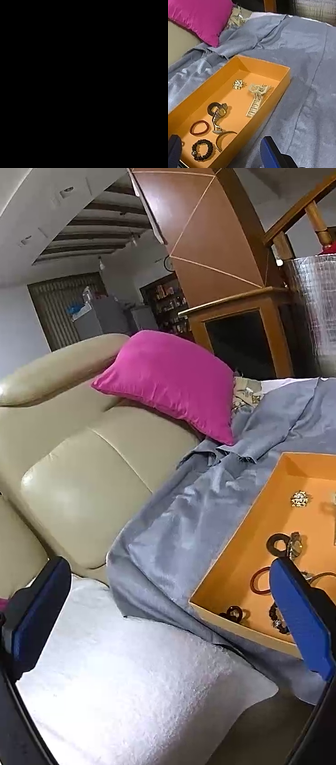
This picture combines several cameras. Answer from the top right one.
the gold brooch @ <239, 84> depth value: 52.1 cm
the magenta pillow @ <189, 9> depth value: 65.0 cm
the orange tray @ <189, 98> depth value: 44.3 cm
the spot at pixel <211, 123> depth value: 42.5 cm
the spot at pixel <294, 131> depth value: 38.2 cm
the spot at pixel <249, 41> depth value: 77.9 cm
